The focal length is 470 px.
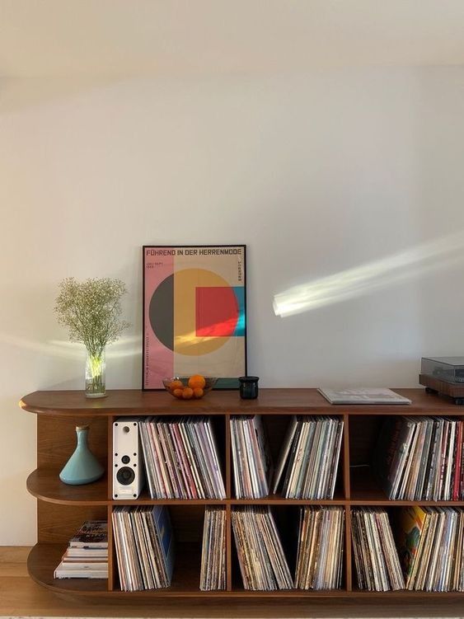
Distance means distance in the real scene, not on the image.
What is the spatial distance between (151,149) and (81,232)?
495mm

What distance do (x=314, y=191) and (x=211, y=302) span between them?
0.68m

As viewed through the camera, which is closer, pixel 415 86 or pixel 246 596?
pixel 246 596

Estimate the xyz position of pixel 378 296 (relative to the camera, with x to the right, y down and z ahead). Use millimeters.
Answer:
(655, -59, 2096)

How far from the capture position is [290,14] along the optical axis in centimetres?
172

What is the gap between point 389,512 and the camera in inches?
76.9

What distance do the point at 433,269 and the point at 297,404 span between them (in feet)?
3.04

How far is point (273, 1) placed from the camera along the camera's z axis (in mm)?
1640

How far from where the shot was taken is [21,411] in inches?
83.5

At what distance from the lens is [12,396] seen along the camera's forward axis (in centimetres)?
212

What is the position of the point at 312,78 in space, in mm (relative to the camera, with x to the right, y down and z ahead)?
(366, -1044, 2123)

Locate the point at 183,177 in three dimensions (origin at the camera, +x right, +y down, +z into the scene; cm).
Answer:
(-22, -60, 213)

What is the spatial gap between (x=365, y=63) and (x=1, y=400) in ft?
7.31

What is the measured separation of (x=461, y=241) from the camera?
6.88ft

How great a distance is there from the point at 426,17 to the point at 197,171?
107 centimetres

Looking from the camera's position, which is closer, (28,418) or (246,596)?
(246,596)

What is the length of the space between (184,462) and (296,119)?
1.55 meters

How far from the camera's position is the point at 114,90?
7.02 ft

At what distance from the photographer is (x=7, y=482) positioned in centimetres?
211

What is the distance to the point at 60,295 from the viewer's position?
2113 millimetres

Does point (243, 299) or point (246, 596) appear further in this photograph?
point (243, 299)
